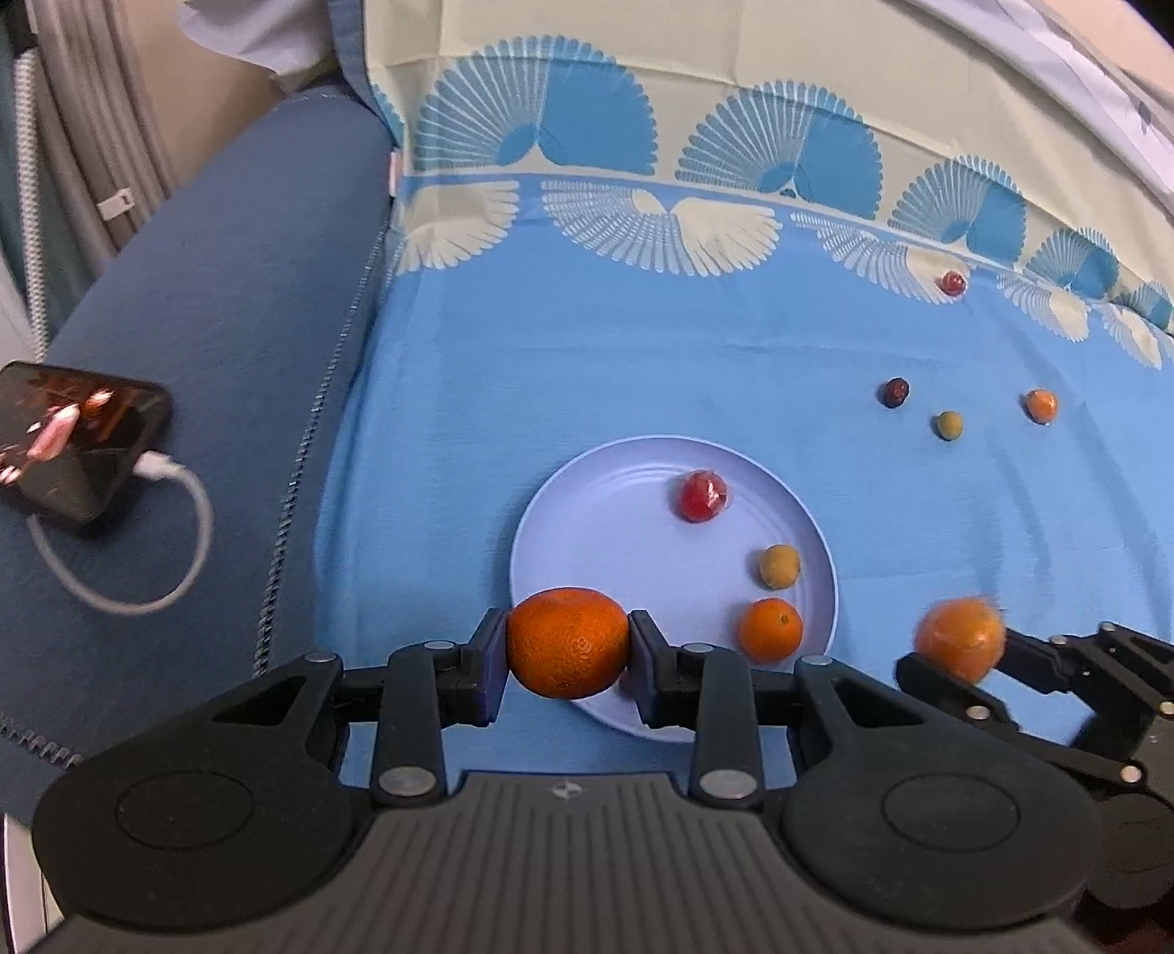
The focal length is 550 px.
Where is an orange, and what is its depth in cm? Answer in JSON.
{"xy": [564, 637], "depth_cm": 12.7}
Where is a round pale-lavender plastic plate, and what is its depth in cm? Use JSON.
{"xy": [605, 528], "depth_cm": 34.1}
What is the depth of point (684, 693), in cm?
9.5
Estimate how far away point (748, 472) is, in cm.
35.2
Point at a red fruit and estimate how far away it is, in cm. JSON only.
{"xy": [703, 492], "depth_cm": 33.9}
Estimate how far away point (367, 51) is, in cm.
40.9
